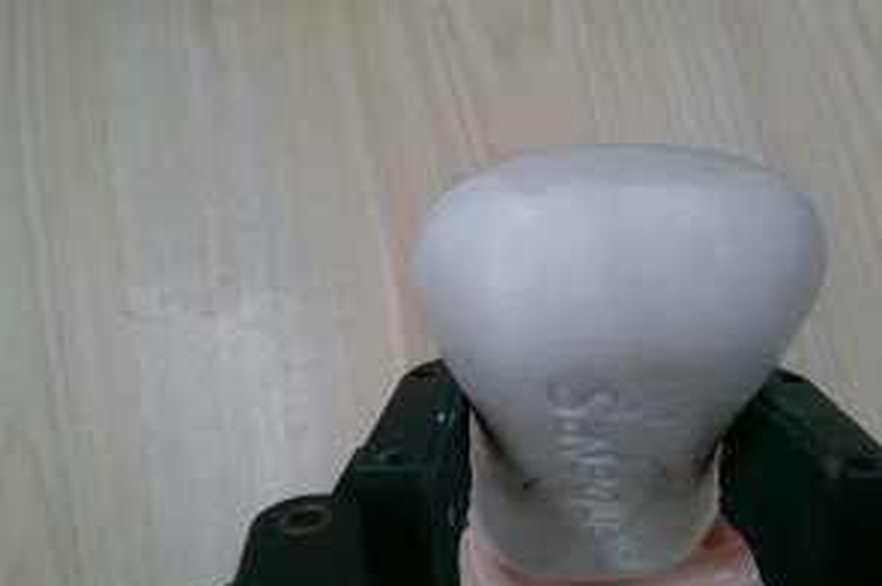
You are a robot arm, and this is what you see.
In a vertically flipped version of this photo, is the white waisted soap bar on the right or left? right
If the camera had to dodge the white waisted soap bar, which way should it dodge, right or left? left
